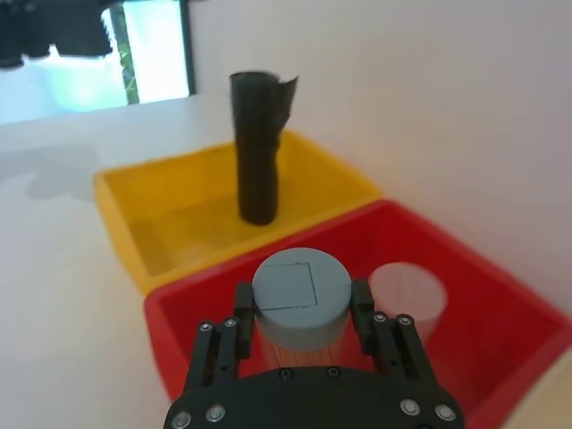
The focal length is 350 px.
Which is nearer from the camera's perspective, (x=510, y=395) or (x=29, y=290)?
(x=510, y=395)

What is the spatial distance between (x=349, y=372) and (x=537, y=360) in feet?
0.57

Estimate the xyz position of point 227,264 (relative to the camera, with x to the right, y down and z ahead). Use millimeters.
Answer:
(-44, 38, 264)

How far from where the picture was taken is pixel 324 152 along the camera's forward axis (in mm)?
414

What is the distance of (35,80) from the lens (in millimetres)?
1528

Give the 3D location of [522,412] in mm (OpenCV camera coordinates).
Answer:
(125, 105, 184)

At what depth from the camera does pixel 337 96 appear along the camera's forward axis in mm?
469

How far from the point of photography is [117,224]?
0.972 feet

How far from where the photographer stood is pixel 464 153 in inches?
13.79

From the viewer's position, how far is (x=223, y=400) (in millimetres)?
102

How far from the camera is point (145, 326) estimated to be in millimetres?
298

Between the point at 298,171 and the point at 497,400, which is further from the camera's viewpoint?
the point at 298,171

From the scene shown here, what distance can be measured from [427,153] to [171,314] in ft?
1.00

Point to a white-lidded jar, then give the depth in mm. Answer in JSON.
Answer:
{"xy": [407, 290], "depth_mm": 236}

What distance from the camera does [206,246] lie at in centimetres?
37.6

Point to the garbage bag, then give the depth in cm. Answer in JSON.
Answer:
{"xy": [257, 152], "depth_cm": 35.0}

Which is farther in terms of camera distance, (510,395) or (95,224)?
(95,224)

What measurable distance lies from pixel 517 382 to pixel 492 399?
0.02 meters

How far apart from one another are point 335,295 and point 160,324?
4.81 inches
